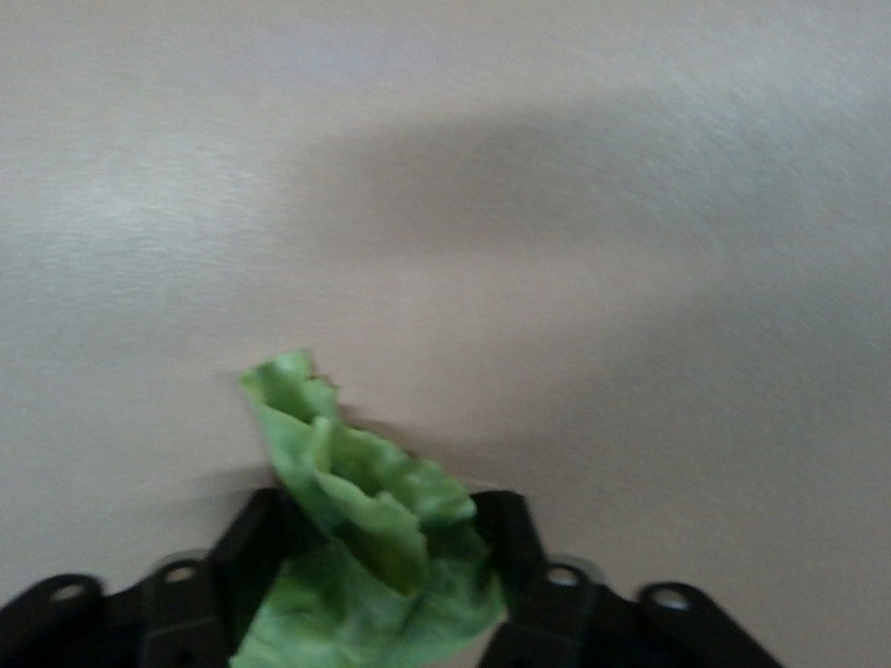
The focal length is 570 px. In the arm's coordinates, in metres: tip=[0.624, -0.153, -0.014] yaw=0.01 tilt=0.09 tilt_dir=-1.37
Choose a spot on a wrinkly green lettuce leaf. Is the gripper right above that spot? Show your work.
Wrinkly green lettuce leaf: pixel (355, 527)
Going straight down, the gripper lands at: (390, 537)
Gap right in the picture ≈ -0.006 m
Gap up in the picture ≈ 0.021 m
Picture right, in the arm's axes = (cos(yaw), sin(yaw)) = (cos(0.01), sin(0.01)) = (1.000, 0.010)
Picture up, in the arm's axes = (-sin(yaw), cos(yaw)) = (-0.010, 1.000)
Move = gap right × picture right + gap up × picture up = -0.006 × (1.000, 0.010) + 0.021 × (-0.010, 1.000) = (-0.006, 0.021) m
Goal = tip + move = (0.624, -0.153) + (-0.006, 0.021) = (0.618, -0.132) m
Distance to move = √((-0.006)² + 0.021²) = 0.022 m
Lined up (within 0.02 m)? 0.022 ≥ 0.02, so no
